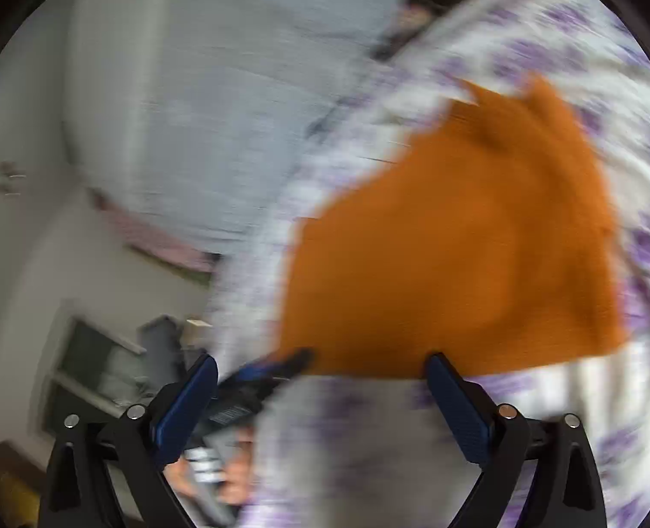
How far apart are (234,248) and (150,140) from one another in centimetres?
62.5

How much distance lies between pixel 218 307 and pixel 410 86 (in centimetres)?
96.9

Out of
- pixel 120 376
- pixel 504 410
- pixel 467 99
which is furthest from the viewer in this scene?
pixel 120 376

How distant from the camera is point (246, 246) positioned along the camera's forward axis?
958 mm

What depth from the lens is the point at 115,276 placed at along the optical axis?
1.51 metres

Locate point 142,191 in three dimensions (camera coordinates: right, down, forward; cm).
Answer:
(-79.6, -33.5, 93.3)

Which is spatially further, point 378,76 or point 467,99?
point 378,76

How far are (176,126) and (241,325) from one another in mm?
683

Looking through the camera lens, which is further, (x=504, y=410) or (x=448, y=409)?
(x=448, y=409)

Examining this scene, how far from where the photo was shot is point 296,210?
0.50 metres

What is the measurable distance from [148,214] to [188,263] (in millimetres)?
652

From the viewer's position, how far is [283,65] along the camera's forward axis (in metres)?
0.48

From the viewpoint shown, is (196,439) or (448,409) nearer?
(448,409)

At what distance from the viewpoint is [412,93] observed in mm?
251

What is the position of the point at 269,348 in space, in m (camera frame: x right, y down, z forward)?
(-0.067, 0.102, 0.304)

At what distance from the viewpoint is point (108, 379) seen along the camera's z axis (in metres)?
1.30

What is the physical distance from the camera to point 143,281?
161.1cm

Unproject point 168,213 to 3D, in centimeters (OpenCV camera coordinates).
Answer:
(-71.0, -23.9, 104.1)

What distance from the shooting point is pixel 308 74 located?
495 mm

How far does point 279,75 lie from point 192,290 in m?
1.67

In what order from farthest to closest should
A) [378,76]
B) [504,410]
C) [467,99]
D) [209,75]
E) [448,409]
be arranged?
[209,75], [378,76], [467,99], [448,409], [504,410]

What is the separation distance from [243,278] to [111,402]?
5.755ft

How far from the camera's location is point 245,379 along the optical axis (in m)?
0.19
